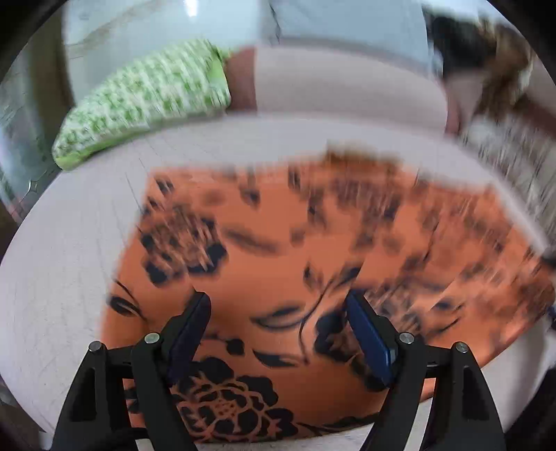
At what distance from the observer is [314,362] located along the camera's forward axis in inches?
4.03

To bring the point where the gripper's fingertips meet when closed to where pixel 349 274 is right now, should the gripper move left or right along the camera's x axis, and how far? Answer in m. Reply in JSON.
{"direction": "right", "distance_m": 0.049}

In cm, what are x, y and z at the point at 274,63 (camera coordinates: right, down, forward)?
(-0.8, -47.6, 43.5)

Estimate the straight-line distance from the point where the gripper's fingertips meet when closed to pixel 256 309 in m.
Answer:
0.016

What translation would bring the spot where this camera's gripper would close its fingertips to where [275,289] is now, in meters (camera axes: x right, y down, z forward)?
(-0.001, -0.002, 0.002)

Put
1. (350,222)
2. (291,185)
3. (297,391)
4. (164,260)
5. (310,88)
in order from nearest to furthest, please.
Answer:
(297,391) → (164,260) → (350,222) → (291,185) → (310,88)

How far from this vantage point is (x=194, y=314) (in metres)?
0.090

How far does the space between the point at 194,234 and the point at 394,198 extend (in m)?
0.193

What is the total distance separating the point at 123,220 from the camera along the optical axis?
0.215 meters

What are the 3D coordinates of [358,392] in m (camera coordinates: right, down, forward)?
(0.044, 0.083, 0.087)

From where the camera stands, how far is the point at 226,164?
11.35 inches

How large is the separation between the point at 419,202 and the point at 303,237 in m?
0.143

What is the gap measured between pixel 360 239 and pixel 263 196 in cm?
9.6

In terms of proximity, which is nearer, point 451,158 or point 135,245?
point 135,245

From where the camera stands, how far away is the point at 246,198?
0.636 feet

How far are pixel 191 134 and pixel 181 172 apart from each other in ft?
0.779

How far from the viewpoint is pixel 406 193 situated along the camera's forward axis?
200mm

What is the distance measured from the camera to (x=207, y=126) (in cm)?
41.5

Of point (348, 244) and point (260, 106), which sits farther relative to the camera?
point (260, 106)

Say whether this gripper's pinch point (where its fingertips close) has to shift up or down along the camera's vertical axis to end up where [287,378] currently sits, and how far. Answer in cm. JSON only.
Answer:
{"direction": "down", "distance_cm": 4.0}

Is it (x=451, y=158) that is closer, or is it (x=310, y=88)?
(x=451, y=158)

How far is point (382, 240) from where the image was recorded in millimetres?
158

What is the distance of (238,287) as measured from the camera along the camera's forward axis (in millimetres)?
134

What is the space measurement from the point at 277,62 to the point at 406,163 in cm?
43.4

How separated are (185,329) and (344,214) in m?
0.152

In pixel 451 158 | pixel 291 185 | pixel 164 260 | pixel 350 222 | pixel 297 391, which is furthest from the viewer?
pixel 451 158

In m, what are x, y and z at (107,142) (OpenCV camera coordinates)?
(-0.421, -0.239, 0.363)
